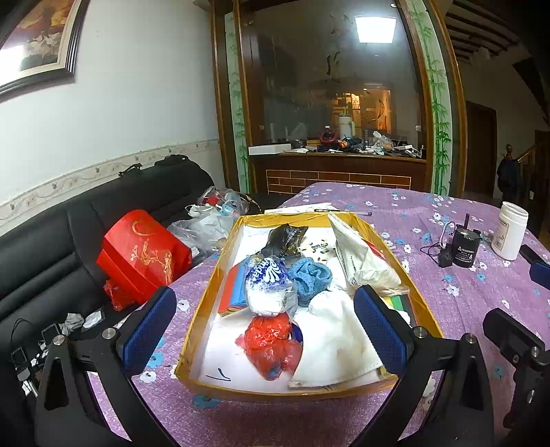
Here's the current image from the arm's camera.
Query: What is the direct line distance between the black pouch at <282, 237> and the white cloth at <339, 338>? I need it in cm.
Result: ~18.2 cm
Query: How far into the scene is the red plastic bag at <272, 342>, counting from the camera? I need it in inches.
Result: ~6.2 in
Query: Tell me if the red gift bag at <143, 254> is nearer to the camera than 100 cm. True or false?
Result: true
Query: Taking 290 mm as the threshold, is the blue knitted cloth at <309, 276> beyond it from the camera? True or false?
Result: false
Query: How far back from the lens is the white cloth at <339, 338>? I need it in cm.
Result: ~14.7 cm
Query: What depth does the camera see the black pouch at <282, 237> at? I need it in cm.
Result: ~30.9 cm
